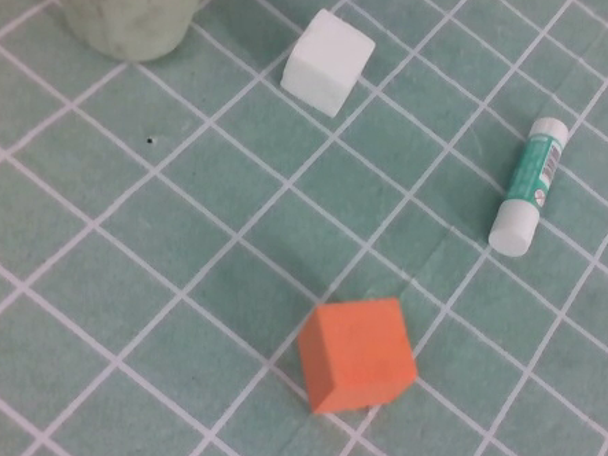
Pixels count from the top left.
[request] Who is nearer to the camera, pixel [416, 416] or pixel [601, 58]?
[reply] pixel [416, 416]
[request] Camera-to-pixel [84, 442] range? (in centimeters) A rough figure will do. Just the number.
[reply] 32
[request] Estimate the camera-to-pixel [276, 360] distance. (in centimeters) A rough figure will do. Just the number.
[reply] 36
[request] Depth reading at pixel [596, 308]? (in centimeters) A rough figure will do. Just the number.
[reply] 42
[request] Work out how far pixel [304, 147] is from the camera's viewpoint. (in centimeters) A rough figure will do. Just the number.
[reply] 42
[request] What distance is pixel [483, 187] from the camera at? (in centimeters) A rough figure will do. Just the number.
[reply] 44
